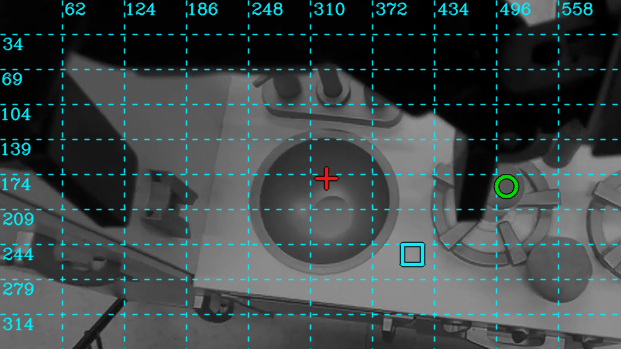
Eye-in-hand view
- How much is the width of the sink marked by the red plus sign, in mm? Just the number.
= 163
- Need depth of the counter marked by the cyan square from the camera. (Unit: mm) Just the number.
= 641
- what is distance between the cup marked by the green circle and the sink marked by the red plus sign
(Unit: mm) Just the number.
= 207
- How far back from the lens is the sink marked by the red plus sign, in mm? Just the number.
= 667
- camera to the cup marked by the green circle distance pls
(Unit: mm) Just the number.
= 581
